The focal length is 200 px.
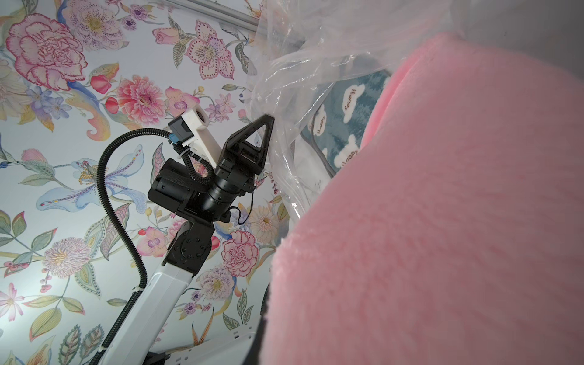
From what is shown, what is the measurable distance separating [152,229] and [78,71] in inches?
17.30

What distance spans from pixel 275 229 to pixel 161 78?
0.593m

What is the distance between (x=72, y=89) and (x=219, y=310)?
2.440ft

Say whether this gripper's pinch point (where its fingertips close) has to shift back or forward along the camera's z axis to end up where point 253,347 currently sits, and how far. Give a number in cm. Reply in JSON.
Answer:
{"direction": "back", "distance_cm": 3.6}

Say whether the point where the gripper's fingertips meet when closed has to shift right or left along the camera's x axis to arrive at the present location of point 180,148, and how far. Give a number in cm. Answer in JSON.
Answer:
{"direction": "left", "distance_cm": 16.4}

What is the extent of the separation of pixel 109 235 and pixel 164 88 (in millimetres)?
425

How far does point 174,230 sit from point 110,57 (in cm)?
48.6

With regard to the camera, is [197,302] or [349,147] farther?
[197,302]

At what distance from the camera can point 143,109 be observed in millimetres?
596

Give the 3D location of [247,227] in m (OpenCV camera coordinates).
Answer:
(-0.138, 0.174, 0.734)

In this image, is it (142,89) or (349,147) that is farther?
(142,89)

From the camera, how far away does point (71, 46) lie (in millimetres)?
526

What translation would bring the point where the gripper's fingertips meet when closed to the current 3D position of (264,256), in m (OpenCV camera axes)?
(-0.078, 0.234, 0.671)

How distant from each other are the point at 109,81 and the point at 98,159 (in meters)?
0.203

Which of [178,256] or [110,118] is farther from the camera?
[110,118]

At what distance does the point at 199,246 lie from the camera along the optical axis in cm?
33.4

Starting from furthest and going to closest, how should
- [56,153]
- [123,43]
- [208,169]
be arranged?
[123,43]
[56,153]
[208,169]

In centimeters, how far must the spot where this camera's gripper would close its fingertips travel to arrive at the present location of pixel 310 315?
5.0

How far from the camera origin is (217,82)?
2.210ft

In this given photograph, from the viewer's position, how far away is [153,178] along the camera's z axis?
61.2cm

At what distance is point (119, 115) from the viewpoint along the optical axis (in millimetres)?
573

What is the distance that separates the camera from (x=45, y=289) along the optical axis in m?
0.525

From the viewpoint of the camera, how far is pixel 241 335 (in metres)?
0.407

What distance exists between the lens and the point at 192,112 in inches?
11.27

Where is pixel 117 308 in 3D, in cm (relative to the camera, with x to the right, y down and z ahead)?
(-48.5, 35.9, 58.9)

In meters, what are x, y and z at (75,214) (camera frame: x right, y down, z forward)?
(-0.559, 0.099, 0.544)

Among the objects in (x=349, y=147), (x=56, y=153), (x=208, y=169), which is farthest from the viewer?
(x=56, y=153)
